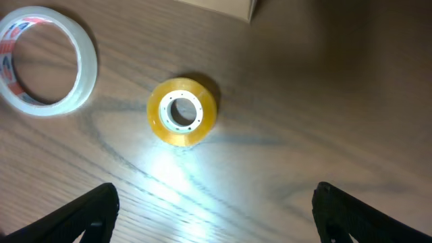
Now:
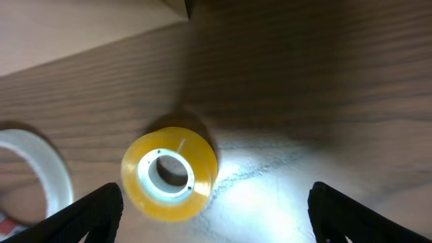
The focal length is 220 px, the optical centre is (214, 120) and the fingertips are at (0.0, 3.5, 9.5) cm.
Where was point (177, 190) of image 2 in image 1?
[179, 125]
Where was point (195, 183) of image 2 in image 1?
[197, 128]
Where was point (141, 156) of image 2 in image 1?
[168, 92]
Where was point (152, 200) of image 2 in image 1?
[162, 123]
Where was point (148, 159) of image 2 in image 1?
[171, 96]
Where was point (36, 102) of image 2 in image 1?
[102, 10]
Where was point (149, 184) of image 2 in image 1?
[164, 112]
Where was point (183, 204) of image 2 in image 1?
[181, 136]
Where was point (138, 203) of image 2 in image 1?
[152, 120]
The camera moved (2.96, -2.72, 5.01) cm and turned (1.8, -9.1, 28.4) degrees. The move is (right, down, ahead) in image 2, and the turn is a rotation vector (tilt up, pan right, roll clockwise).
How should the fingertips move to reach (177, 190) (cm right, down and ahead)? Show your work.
Same point in image 1: (179, 125)
Lens distortion: small
Corrected for the turn = (179, 125) rotated by (-1.8, 9.1, -28.4) degrees = (221, 139)
Shift in y = 139 − 190 = -51 px
Pixels from centre = 139 − 120 = 19 px
Depth = (focal length × move down − pixels from centre × move ahead) ÷ shift = (220 × (-2.72) − 19 × 5.01) ÷ (-51) = (-598.4 − 95.19) ÷ (-51) = -693.59 ÷ (-51) = 13.6 cm
Right of the camera = (x − centre x) × depth ÷ focal length = (177 − 214) × 13.6 ÷ 220 = -2.3 cm
Down from the camera = (y − centre y) × depth ÷ focal length = (190 − 120) × 13.6 ÷ 220 = 4.3 cm
Offset = (right, down, depth) − fingertips = (-2.3, 4.3, 13.6) − (0.0, 3.5, 9.5) = (-2.3, 0.8, 4.1) cm
Between the fingers? no
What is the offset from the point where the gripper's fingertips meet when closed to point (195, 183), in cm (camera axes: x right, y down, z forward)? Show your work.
Same point in image 1: (197, 128)
Lens distortion: small
Corrected for the turn = (197, 128) rotated by (-1.8, 9.1, -28.4) degrees = (238, 133)
Shift in y = 133 − 183 = -50 px
Pixels from centre = 133 − 120 = 13 px
Depth = (focal length × move down − pixels from centre × move ahead) ÷ shift = (220 × (-2.72) − 13 × 5.01) ÷ (-50) = (-598.4 − 65.13) ÷ (-50) = -663.53 ÷ (-50) = 13.3 cm
Right of the camera = (x − centre x) × depth ÷ focal length = (195 − 214) × 13.3 ÷ 220 = -1.1 cm
Down from the camera = (y − centre y) × depth ÷ focal length = (183 − 120) × 13.3 ÷ 220 = 3.8 cm
Offset = (right, down, depth) − fingertips = (-1.1, 3.8, 13.3) − (0.0, 3.5, 9.5) = (-1.1, 0.3, 3.8) cm
Between the fingers? no
